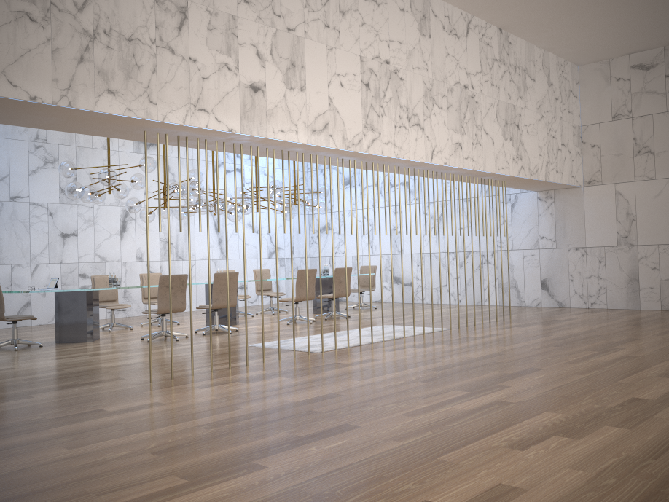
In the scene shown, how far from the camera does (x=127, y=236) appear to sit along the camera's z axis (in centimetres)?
1454

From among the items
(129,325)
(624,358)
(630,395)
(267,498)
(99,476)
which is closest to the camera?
(267,498)

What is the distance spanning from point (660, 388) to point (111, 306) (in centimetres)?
895

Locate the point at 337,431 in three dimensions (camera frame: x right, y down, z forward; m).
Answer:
(0.02, 1.19, 4.27)

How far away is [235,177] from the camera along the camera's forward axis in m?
7.06

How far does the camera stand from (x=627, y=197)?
42.0 ft

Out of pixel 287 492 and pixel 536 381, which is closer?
pixel 287 492

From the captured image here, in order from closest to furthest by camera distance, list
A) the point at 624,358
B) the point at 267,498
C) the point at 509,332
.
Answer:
the point at 267,498
the point at 624,358
the point at 509,332

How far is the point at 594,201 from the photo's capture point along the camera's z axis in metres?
13.2

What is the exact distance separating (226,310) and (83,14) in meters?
7.03

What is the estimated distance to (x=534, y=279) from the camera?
14141 millimetres

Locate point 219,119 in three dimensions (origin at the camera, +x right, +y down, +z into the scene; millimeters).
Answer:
(-1178, -1354, 6592)

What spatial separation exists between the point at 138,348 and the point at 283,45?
452 centimetres

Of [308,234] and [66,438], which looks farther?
[308,234]

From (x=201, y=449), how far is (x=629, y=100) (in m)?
11.8

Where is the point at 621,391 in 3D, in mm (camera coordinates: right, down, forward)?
(2322, 1136, 5289)

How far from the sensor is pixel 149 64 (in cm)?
601

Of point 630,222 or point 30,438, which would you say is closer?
point 30,438

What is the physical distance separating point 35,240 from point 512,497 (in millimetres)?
12220

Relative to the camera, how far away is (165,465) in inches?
143

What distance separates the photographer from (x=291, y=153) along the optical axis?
8131mm

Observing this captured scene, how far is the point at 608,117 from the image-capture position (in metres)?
13.0

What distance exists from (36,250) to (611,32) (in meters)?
11.7
